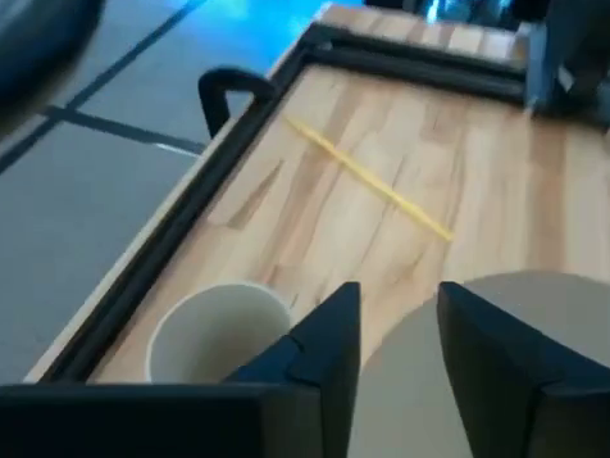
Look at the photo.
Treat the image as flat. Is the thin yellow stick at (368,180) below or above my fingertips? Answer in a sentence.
The thin yellow stick at (368,180) appears above the fingertips in the image.
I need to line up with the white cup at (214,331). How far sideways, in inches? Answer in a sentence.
The lateral move that lines the hand up with the white cup at (214,331) is 4.2 inches to the left.
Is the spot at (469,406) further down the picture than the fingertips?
Yes.
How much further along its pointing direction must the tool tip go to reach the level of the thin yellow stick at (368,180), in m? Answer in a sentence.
Counting only the direction the gripper points, the thin yellow stick at (368,180) is ahead of the jaw tips by 0.356 meters.
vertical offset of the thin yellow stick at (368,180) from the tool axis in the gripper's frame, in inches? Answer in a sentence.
The up/down move of the end effector in its own frame that lines it up with the thin yellow stick at (368,180) is 1.9 inches down.
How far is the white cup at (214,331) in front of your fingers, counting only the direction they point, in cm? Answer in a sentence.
Looking down the gripper's axis, the fingertips are behind the white cup at (214,331) by 12.9 centimeters.
